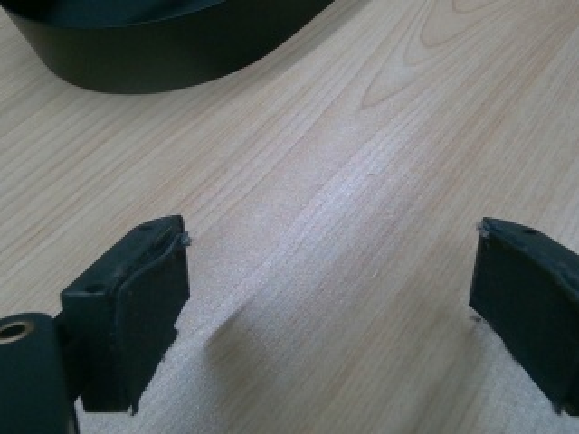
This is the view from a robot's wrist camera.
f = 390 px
Estimate the camera's range to the spot at <84, 56>. The spot at <84, 56> sits 16.2 centimetres from the camera.
What's the depth of the spot at <223, 326> in this frame? The camera's distance to the spot at <223, 326> comes out to 11.6 centimetres.
Would the spot at <359, 416> be farther from the viewpoint than the spot at <484, 28>? (yes/no) no
How far would I have to move to get from the spot at <26, 254> to the spot at <84, 56> in a straight line? Measured point to point, the spot at <26, 254> and the spot at <84, 56> are 8.4 centimetres apart.
